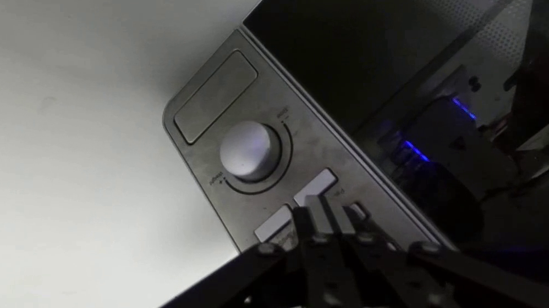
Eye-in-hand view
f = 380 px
i need the depth for the pale button Approx. 181 mm.
Looking at the round knob, how wide is it? Approx. 31 mm.
Estimate depth: the round knob. Approx. 191 mm.
